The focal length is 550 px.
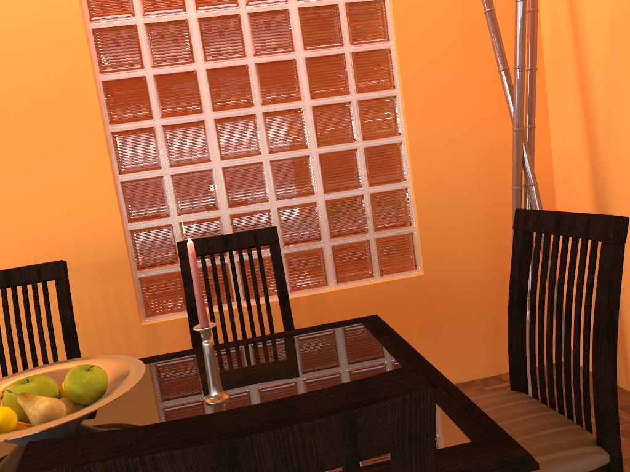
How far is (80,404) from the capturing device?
91 centimetres

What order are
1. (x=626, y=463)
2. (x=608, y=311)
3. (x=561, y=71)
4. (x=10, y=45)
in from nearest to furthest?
(x=608, y=311), (x=626, y=463), (x=10, y=45), (x=561, y=71)

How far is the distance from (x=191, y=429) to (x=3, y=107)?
1.85 meters

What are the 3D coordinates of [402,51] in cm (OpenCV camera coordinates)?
(32, -69, 203)

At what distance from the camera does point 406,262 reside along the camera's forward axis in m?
2.15

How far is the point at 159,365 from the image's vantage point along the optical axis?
118 cm

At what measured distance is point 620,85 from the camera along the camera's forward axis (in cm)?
175

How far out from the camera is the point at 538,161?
2.17 m

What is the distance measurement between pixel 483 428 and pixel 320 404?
0.45 metres

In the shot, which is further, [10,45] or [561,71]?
[561,71]

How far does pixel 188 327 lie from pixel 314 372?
1104mm

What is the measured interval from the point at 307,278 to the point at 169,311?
527 mm

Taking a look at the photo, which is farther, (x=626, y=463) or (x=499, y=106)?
(x=499, y=106)

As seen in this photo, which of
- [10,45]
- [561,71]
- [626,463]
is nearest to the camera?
[626,463]

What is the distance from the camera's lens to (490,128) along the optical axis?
6.96 feet

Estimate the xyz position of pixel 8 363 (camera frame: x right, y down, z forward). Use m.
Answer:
(-1.08, 0.45, 1.93)

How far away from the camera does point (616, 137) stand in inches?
71.2

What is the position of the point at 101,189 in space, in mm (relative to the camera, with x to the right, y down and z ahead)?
(-748, -163, 1915)

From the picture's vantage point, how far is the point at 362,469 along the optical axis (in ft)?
2.22

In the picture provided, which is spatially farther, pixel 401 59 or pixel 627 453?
pixel 401 59

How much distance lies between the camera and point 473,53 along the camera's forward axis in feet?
6.82

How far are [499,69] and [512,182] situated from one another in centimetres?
38

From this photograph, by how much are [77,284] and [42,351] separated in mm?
525
